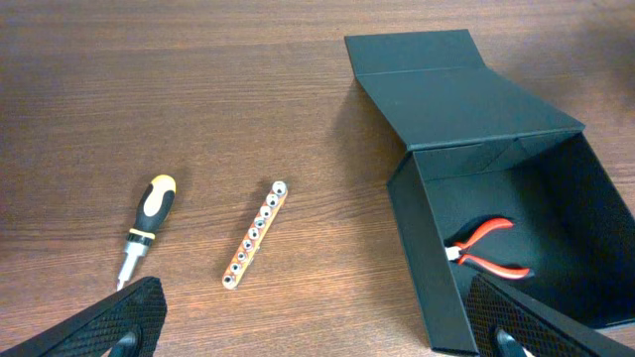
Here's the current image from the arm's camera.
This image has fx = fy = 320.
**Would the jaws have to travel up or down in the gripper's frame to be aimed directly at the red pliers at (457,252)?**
Shift down.

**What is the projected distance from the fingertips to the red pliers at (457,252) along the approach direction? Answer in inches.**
8.0 in ahead.

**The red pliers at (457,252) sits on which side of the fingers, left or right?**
Going by the photo, right.

